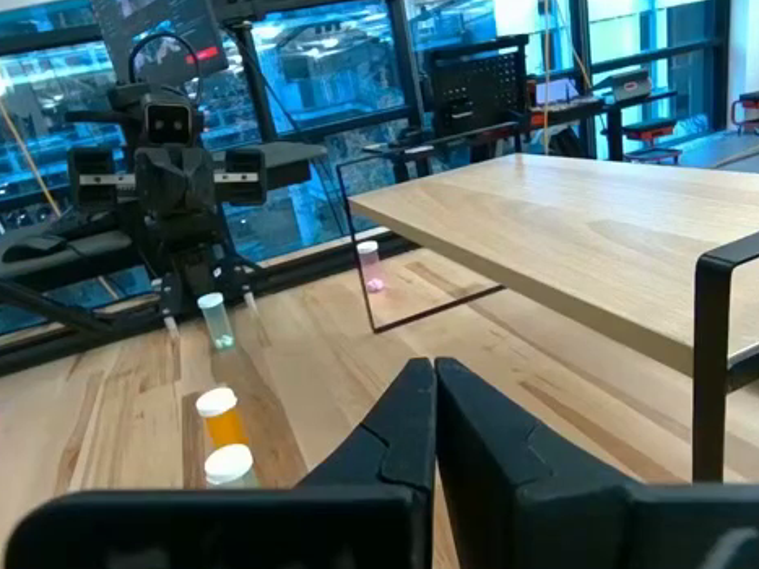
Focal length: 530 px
How far are the gripper fingertips from the white cap @ (x=228, y=464)?
Approximately 23.0 centimeters.
